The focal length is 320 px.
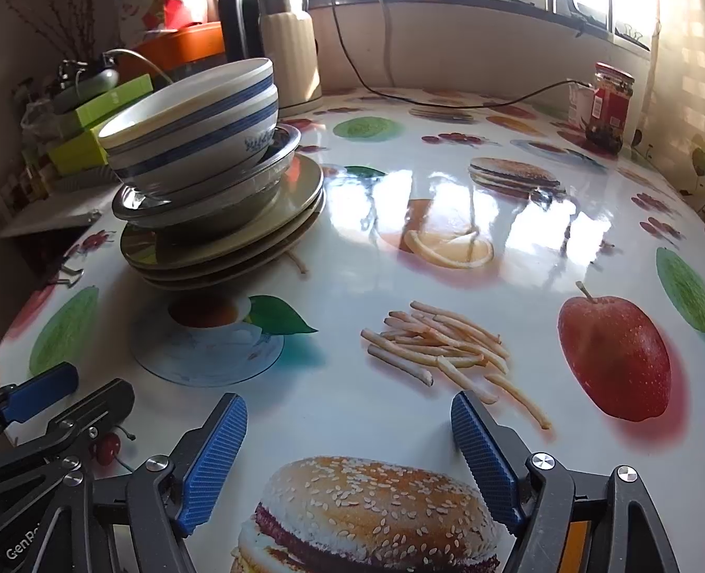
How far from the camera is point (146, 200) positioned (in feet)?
0.511

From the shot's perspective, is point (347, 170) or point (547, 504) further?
point (347, 170)

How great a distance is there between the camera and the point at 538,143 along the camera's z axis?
329 millimetres

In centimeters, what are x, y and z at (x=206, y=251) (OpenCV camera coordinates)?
(-7.6, -1.9, 15.4)

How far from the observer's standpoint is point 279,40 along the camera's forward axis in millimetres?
363

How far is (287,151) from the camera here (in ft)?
0.544

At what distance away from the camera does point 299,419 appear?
12.2 cm

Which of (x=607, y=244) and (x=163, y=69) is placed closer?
(x=607, y=244)

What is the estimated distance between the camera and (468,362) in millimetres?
134

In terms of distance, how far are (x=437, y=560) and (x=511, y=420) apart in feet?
0.208

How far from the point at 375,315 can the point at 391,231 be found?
0.230 feet

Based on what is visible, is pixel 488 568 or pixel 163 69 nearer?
pixel 488 568

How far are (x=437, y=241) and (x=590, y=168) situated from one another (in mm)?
270

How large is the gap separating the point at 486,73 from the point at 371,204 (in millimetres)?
535

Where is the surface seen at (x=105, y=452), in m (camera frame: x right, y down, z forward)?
(-0.123, 0.080, 0.108)

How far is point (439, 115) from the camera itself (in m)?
0.399

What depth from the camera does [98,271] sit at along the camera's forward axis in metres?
0.217

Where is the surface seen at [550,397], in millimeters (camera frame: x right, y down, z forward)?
(88, 47, 116)

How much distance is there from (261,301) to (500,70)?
25.79 inches

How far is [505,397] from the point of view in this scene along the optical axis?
4.70 inches

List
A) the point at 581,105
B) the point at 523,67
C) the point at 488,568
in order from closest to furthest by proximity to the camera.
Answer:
the point at 488,568 → the point at 581,105 → the point at 523,67

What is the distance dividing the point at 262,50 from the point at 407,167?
31.8 centimetres

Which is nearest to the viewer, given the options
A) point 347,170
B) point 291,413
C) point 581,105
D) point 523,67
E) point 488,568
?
point 488,568
